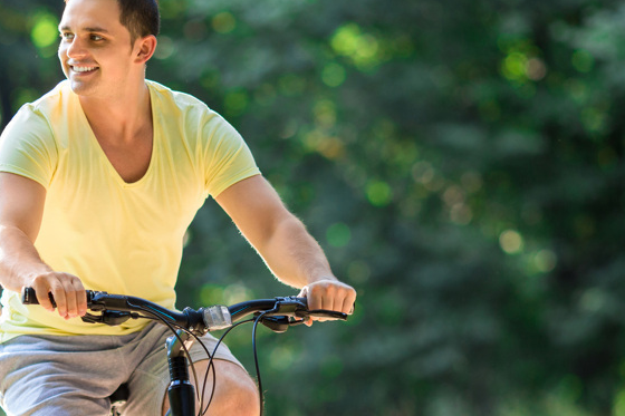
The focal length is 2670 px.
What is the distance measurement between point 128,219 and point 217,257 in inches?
802

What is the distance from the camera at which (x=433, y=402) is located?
29066mm

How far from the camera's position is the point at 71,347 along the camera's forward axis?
7100 millimetres

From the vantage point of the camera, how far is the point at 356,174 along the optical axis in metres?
28.4

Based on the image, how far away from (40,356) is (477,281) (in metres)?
21.2

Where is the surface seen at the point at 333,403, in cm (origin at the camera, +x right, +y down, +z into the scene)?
(23, 215, 2942)

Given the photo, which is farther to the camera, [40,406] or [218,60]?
[218,60]

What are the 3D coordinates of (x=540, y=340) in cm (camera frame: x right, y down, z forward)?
(244, 142, 2863)

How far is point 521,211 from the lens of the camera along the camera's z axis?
28.0 m

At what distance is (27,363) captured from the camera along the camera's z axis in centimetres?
710

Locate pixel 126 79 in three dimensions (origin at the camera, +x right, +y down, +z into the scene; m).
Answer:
(-0.50, -0.34, 7.13)

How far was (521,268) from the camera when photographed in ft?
92.9

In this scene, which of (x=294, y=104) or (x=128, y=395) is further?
(x=294, y=104)

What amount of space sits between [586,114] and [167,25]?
4.93m

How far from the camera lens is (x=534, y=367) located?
1124 inches

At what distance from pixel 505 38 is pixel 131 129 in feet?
69.9

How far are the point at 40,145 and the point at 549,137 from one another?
21.8 meters

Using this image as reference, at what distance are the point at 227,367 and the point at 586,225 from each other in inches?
850

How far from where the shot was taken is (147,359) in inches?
285

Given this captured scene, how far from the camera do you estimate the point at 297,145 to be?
2815 centimetres

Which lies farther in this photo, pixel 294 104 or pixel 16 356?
pixel 294 104
